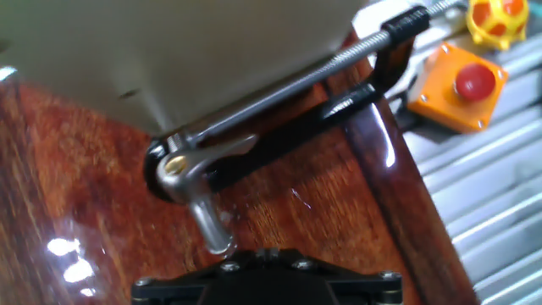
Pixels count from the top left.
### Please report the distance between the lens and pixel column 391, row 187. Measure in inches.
The distance between the lens and pixel column 391, row 187 is 17.8 inches.

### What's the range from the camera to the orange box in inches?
The camera is separated from the orange box by 15.0 inches.

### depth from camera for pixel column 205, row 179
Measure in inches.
Pixel column 205, row 179 has a depth from the camera of 10.9 inches.

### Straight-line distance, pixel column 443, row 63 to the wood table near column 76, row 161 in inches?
The distance separating pixel column 443, row 63 and the wood table near column 76, row 161 is roughly 16.5 inches.

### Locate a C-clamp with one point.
column 340, row 100

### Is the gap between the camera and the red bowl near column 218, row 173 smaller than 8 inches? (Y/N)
I can't tell, because I don't see any red bowl.

